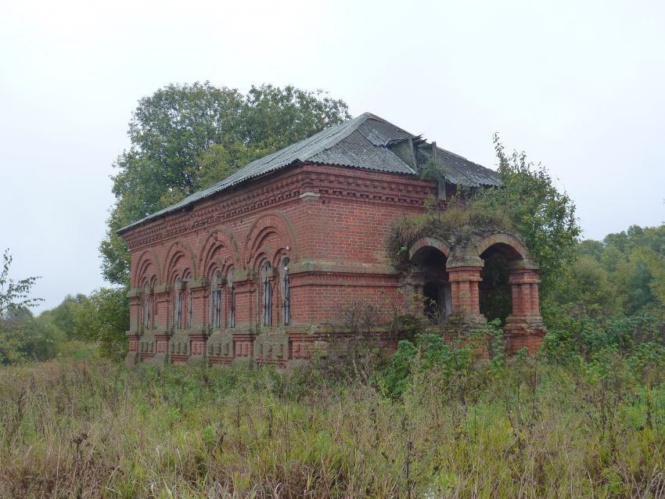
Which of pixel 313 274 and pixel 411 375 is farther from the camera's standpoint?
pixel 313 274

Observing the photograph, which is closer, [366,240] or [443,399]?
[443,399]

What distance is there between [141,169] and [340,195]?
65.3 ft

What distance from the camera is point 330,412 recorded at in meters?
7.29

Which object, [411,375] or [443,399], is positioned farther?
[411,375]

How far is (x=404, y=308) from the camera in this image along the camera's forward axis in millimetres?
14492

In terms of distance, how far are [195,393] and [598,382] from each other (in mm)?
6466

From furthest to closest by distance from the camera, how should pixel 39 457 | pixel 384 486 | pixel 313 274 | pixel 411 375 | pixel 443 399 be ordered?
pixel 313 274 > pixel 411 375 > pixel 443 399 > pixel 39 457 > pixel 384 486

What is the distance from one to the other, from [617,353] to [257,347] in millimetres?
7928

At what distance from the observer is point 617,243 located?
5766cm

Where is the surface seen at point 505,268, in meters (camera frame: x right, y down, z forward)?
(4.02, 0.45, 15.12)

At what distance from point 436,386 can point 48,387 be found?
6723 mm

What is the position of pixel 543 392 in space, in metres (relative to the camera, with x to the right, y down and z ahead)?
(2.81, 1.90, 8.67)

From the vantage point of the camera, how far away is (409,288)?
1446 centimetres

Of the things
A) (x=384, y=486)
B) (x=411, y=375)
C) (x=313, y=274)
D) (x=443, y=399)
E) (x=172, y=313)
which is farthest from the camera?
(x=172, y=313)

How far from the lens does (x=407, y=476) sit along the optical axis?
486 centimetres

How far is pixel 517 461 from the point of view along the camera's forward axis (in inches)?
235

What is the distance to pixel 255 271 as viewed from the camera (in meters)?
16.0

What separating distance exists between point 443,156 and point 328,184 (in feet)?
13.6

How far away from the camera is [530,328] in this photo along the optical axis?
13531mm

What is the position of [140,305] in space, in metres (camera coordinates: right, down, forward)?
(-6.80, 1.98, 23.06)

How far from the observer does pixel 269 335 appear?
15156 millimetres

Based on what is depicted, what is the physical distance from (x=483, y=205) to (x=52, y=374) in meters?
10.7
